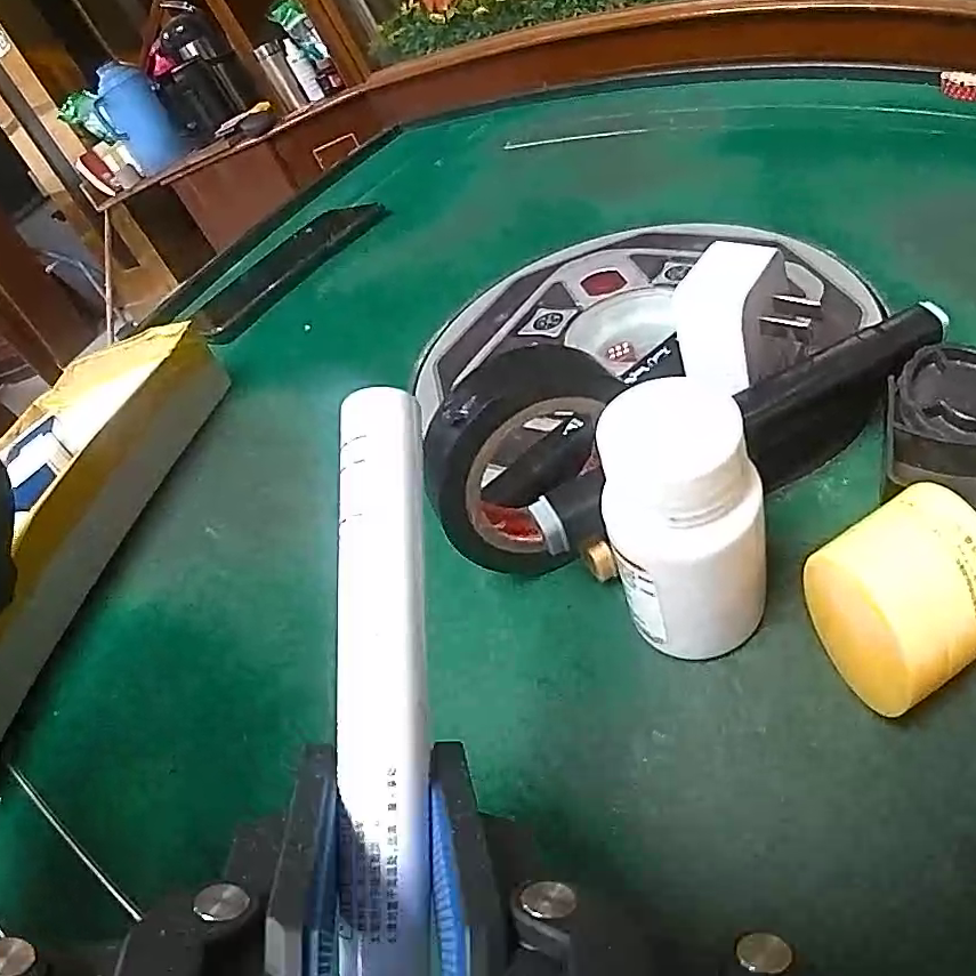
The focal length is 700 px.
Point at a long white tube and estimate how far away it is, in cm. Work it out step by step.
Pixel: (384, 747)
Opposite edges: (341, 792), (427, 791)
Apparent size = sqrt((427 - 341)**2 + (792 - 791)**2) = 86 px
True size ~ 1.3 cm
Distance from the camera = focal length * true size / apparent size = 700 * 1.3 / 86 = 10.6 cm
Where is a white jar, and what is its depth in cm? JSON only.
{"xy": [682, 499], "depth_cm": 12.2}
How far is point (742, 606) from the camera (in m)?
0.14
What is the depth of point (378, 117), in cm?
128.9
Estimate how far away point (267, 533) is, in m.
0.27
